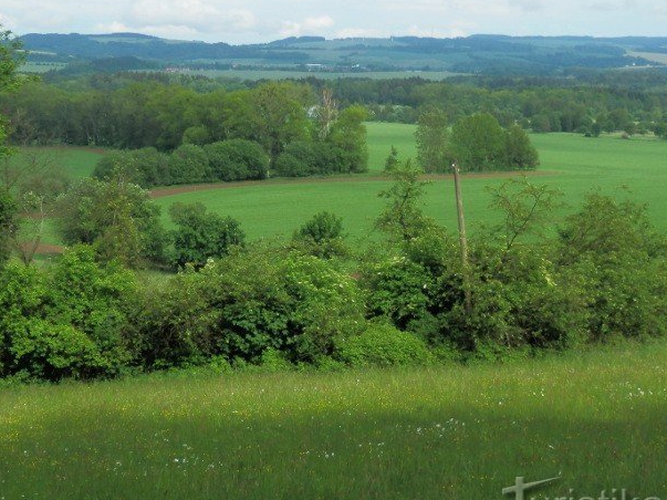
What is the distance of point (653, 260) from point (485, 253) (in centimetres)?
945

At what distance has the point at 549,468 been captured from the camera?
9.50m

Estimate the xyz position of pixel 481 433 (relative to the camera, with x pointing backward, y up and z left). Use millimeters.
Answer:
(-11698, -2211, -1783)

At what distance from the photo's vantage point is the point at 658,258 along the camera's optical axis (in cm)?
3356

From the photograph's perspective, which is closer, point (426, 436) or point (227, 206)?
point (426, 436)

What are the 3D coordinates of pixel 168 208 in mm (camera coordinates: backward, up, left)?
(-73170, 3268, 13033)

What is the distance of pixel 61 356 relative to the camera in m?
22.5

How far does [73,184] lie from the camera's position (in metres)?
62.8

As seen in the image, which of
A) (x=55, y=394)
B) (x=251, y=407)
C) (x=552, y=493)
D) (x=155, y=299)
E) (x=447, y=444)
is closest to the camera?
(x=552, y=493)

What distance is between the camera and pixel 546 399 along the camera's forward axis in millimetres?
14687

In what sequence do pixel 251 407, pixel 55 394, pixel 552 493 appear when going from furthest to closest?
1. pixel 55 394
2. pixel 251 407
3. pixel 552 493

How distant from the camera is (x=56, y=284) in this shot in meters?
23.1

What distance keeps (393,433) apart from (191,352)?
12439 mm

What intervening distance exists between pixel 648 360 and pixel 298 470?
47.3 feet

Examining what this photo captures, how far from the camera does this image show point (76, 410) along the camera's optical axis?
16192 millimetres

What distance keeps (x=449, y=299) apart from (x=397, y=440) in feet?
49.7

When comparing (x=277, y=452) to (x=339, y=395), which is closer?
(x=277, y=452)

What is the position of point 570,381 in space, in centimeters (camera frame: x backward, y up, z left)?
(-1733, -233, -421)

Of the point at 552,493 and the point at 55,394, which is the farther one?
the point at 55,394

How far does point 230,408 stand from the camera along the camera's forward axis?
15.5 metres

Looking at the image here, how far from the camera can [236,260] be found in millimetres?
24634

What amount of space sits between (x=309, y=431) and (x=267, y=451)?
1.43 meters

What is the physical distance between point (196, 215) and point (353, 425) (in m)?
52.1
